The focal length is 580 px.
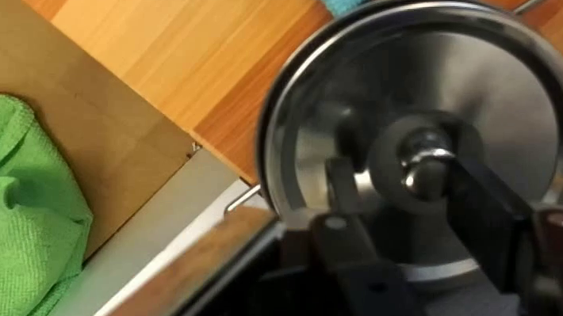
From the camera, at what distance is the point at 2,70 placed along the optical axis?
304 mm

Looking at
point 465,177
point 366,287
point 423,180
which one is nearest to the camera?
point 366,287

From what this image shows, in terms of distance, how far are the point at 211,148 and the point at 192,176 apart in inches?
3.33

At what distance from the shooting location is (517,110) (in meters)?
0.173

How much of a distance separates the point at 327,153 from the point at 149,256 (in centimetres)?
12.7

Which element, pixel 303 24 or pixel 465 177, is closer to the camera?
pixel 465 177

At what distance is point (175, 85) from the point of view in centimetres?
21.3

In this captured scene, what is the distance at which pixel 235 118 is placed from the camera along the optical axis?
0.715ft

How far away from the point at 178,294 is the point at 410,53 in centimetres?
10.0

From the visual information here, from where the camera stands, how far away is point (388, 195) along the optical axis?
0.178m

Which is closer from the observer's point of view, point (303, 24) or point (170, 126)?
point (303, 24)

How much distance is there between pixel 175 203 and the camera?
0.291m

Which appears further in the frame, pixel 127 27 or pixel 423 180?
pixel 127 27

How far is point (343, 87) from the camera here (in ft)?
0.564

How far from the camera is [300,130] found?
0.589 feet

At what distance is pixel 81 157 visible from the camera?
0.333 m

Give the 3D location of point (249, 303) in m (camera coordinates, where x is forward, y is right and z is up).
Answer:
(0.106, -0.006, -0.026)

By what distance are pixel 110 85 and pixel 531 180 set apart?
0.733 feet

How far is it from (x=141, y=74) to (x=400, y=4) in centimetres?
9.9

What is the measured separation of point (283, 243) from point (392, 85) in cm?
7.2

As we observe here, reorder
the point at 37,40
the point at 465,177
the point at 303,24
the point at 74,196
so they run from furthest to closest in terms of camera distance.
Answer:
the point at 74,196, the point at 37,40, the point at 303,24, the point at 465,177

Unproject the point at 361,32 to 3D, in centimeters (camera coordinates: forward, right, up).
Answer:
(16.4, 2.3, 3.6)

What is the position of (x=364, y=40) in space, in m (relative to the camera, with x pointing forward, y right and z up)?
(0.165, 0.024, 0.034)
